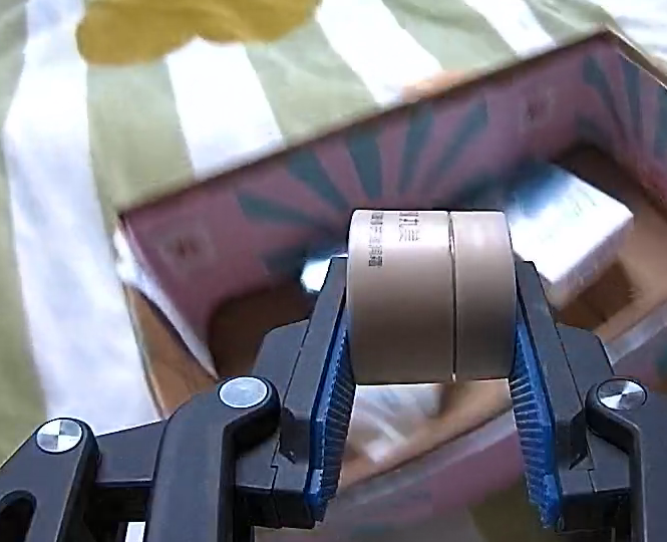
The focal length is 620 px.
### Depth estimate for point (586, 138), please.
15.9 inches

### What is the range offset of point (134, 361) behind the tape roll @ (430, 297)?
9.8 inches

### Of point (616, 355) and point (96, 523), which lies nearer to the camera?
point (96, 523)

